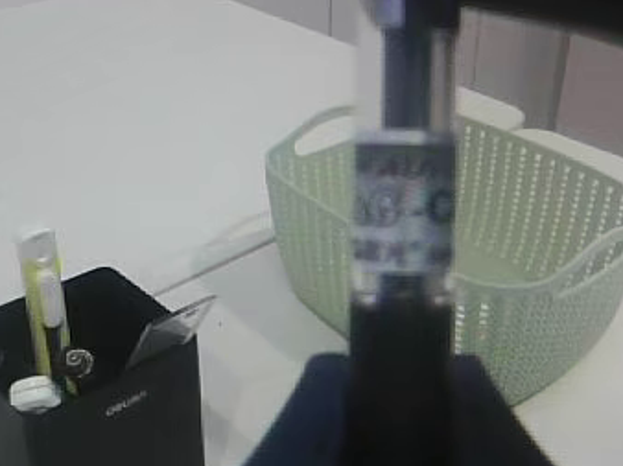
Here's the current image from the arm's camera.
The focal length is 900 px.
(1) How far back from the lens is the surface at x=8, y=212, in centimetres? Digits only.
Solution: 66.6
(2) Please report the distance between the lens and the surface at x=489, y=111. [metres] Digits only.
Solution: 0.806
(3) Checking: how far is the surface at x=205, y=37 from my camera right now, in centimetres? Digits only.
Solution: 98.9
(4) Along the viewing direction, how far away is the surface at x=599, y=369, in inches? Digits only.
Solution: 20.1
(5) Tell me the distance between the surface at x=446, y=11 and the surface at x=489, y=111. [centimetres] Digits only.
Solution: 73.3
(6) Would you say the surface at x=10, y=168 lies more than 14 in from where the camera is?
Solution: yes
